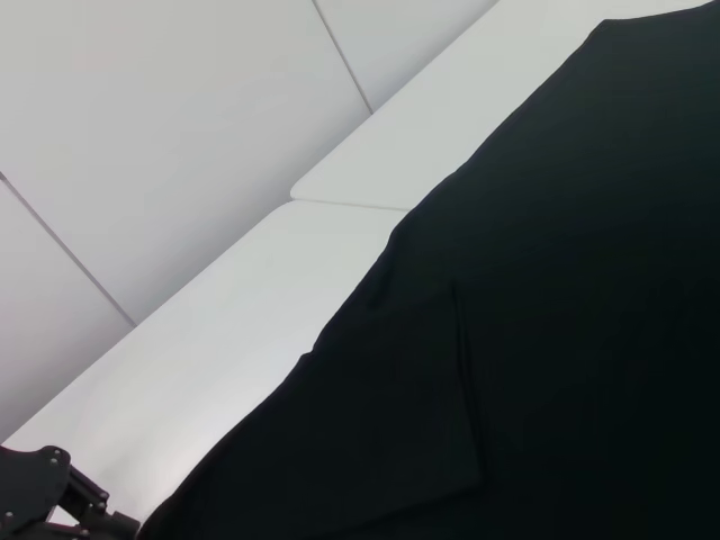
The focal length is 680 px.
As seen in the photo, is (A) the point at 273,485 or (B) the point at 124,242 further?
(B) the point at 124,242

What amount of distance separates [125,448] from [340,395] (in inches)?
7.82

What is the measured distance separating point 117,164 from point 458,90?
1.272 feet

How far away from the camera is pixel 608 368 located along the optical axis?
1.181 ft

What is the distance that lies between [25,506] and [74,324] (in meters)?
0.38

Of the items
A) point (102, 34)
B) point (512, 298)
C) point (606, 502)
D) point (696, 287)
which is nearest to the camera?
point (606, 502)

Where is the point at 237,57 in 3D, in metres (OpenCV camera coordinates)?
(-0.147, -0.244, 0.781)

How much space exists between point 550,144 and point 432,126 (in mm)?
190

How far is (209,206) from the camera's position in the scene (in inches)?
31.52

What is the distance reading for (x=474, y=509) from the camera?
33.4cm

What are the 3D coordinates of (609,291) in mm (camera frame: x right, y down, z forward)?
(143, 12, 404)

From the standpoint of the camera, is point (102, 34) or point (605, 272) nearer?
point (605, 272)

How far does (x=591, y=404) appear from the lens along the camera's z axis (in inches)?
13.66

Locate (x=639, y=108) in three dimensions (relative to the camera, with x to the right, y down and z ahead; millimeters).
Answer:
(221, -132, 557)

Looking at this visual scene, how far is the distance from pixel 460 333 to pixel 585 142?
22.1 cm

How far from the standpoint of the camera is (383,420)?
0.41 meters

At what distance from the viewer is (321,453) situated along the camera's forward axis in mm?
415

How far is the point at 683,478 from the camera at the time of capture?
0.965 ft

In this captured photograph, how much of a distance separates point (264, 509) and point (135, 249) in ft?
1.44

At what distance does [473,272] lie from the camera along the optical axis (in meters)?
0.48

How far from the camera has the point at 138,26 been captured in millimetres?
711

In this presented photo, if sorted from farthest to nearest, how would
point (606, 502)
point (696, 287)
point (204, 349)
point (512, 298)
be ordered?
point (204, 349)
point (512, 298)
point (696, 287)
point (606, 502)

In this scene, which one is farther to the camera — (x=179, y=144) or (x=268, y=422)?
(x=179, y=144)
